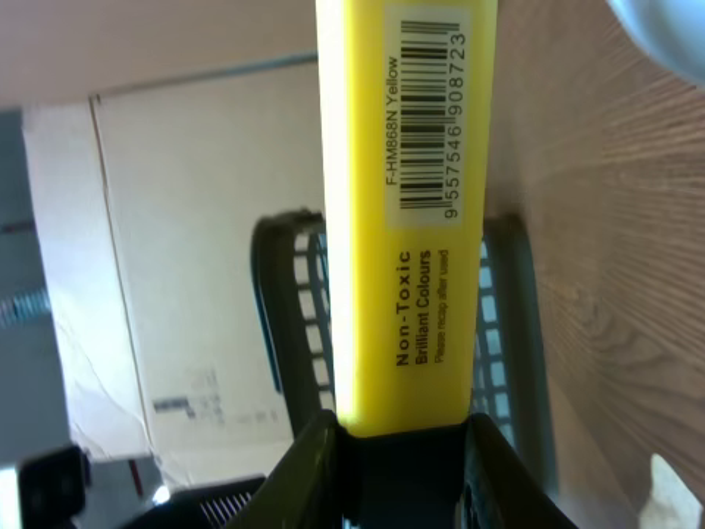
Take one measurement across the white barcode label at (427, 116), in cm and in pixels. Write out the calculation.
Real size: about 1.2 cm
Edge pixels: (385, 116), (464, 116)
Apparent size = 464 - 385 = 79 px
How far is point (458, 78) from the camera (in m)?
0.068
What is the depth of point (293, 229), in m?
0.505
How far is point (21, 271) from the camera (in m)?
2.224
